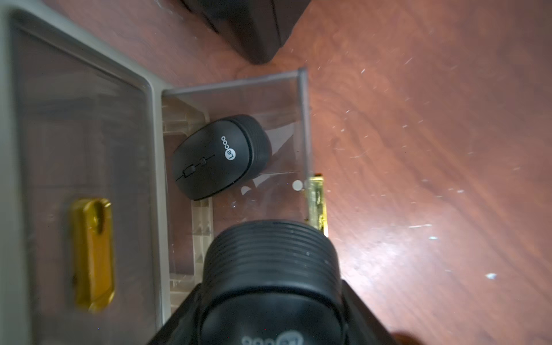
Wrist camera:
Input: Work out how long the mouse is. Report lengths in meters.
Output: approximately 0.101 m
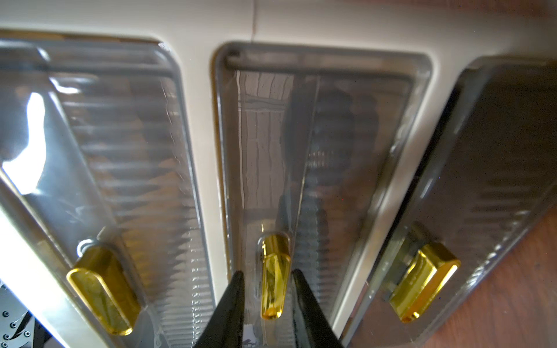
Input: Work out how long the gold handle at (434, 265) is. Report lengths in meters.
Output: approximately 0.044 m
